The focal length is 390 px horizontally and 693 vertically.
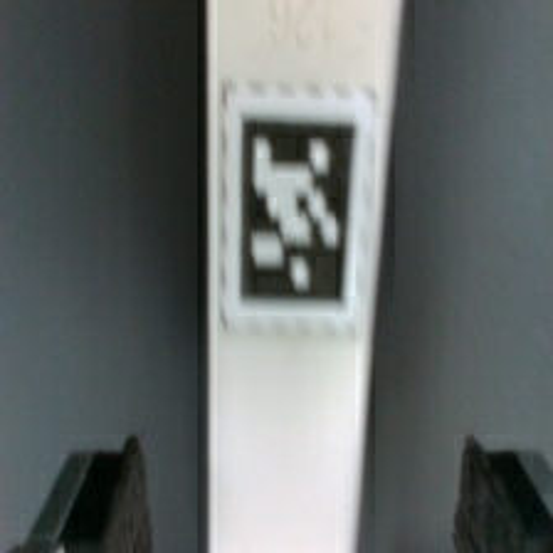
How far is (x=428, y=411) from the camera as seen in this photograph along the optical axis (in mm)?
112

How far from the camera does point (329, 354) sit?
0.076 m

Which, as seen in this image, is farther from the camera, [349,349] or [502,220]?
[502,220]

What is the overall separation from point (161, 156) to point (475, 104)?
0.079 meters

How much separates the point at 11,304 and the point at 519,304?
0.138 meters

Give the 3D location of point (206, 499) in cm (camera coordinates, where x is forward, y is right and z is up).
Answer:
(11.5, -2.2, -3.8)

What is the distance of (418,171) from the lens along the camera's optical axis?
100 mm

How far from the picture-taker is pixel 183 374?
0.357ft

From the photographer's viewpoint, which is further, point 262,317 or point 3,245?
point 3,245

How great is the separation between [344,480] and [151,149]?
0.212 ft

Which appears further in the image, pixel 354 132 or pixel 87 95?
pixel 87 95

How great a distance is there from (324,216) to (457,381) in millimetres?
62

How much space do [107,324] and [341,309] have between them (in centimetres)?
6.7

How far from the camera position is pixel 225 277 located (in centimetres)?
7.3

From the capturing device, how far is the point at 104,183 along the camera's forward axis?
0.100m

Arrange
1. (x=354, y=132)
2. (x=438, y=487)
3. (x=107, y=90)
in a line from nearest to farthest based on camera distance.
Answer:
(x=354, y=132), (x=107, y=90), (x=438, y=487)

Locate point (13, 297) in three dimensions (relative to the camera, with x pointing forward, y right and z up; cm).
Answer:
(10.5, -7.2, -0.4)

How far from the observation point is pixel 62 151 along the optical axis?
0.099m

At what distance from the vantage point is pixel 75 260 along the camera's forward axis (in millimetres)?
104

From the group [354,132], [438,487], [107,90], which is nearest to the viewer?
[354,132]

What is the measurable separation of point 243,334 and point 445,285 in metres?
0.060

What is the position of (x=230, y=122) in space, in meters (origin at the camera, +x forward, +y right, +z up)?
(0.069, -0.009, 0.015)

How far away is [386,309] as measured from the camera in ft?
0.350
